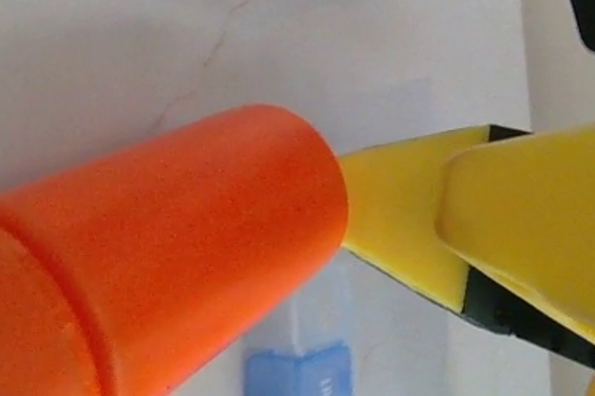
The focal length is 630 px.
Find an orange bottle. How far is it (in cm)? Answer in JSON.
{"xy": [116, 289], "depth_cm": 10.9}
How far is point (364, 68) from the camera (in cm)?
31.6
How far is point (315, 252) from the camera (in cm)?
15.4
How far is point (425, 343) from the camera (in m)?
0.35
